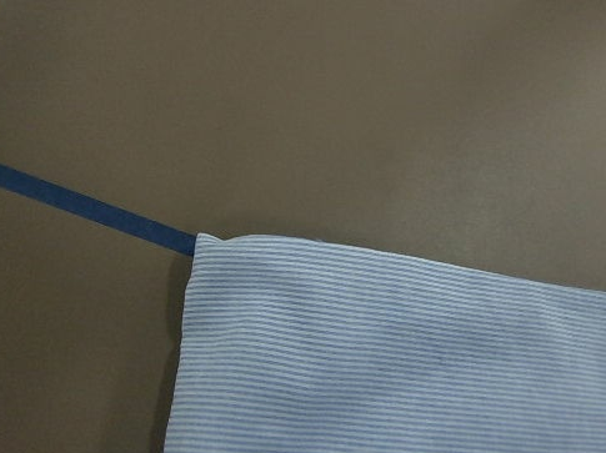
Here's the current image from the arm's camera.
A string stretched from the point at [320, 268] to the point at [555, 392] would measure 131 millimetres.
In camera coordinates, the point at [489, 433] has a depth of 267 millimetres.
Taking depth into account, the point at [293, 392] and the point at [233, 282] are 53 millimetres apart.
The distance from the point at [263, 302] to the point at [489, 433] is 119 millimetres.
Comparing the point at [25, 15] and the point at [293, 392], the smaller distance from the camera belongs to the point at [293, 392].
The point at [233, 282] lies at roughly 258 millimetres from the camera.
